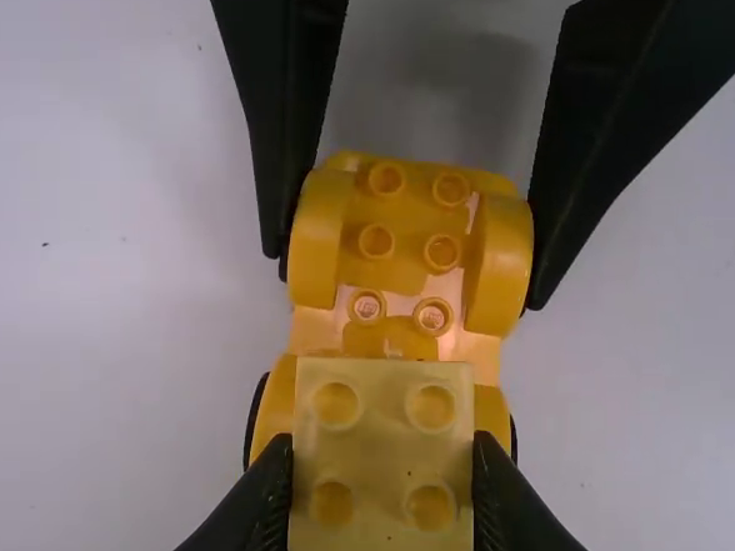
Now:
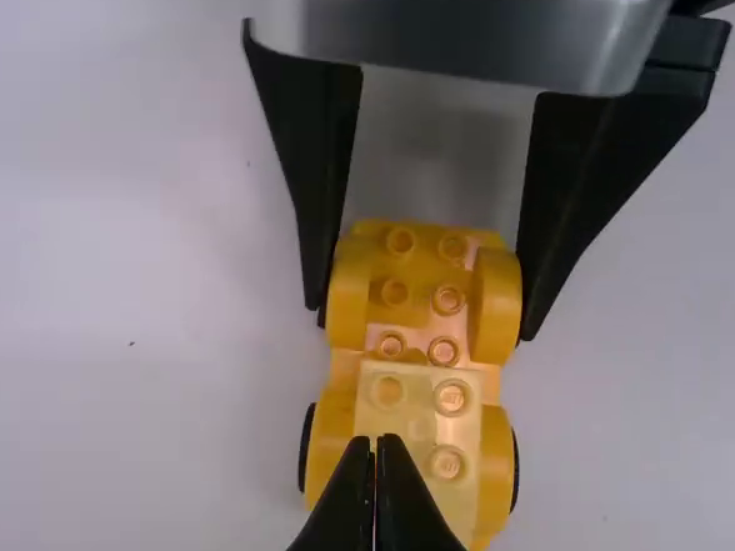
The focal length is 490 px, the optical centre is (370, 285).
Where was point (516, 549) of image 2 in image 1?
hidden
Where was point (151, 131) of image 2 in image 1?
[88, 4]
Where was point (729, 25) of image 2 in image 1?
moved
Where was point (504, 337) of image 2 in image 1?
moved
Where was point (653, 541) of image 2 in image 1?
[641, 522]
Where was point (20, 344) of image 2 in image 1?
out of view
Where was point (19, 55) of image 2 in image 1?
out of view
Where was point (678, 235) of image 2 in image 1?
[703, 169]
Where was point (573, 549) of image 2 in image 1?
hidden
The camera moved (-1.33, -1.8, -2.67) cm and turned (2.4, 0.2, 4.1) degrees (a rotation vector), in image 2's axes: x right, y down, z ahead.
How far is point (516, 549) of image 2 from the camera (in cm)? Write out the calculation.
In image 1: hidden, so can't triangulate
Estimated depth ≈ 15.4 cm
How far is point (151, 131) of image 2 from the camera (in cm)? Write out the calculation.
In image 1: (88, 4)
Lens distortion: small
Corrected for the turn = (88, 4) rotated by (-2.4, -0.2, -4.1) degrees = (74, 50)
Shift in y = 50 - 131 = -81 px
Pixels from centre = 50 - 285 = -235 px
Depth = (focal length · move down - pixels from centre · move ahead) / shift = (490 · (-1.8) - (-235) · (-2.67)) / (-81) = (-882 - 627.45) / (-81) = -1509.45 / (-81) = 18.6 cm
